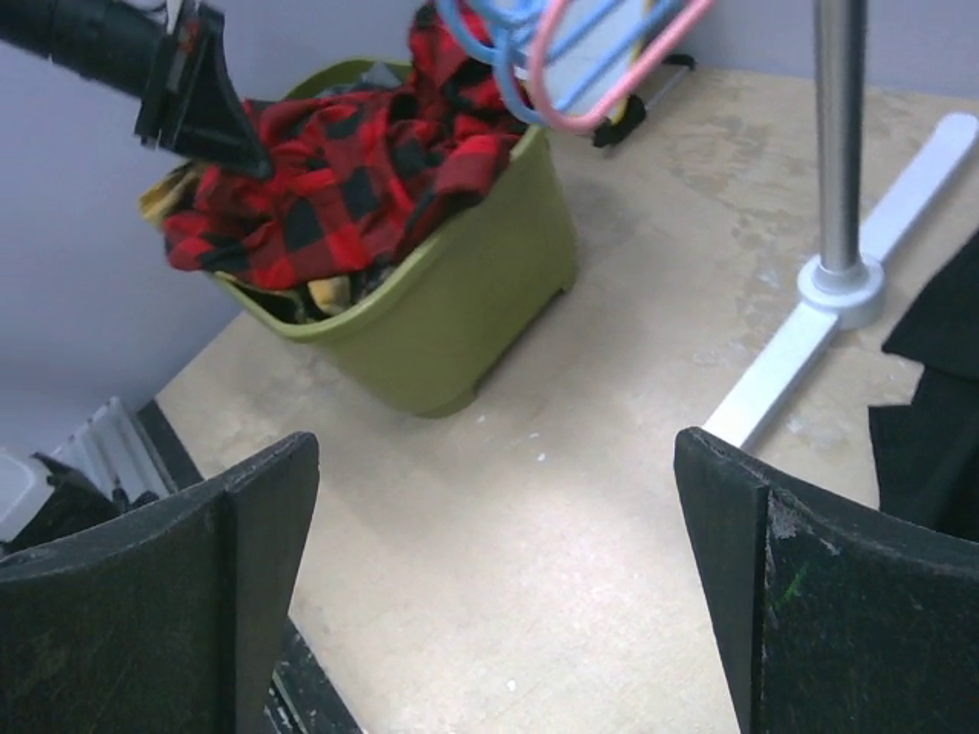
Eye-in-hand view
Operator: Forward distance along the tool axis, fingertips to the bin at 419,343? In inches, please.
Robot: Approximately 9 in.
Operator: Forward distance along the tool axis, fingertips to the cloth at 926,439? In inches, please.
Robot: Approximately 5 in.
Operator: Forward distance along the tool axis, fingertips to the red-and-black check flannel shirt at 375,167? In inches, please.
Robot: Approximately 13 in.
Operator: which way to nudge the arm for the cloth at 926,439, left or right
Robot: Pretty sure it's right.
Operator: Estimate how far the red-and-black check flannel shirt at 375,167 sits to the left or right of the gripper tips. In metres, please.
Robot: It's 0.09 m left.
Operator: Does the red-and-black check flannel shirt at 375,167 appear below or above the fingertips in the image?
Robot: The red-and-black check flannel shirt at 375,167 appears above the fingertips in the image.
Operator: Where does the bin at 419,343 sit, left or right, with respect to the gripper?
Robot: Left, that's it.
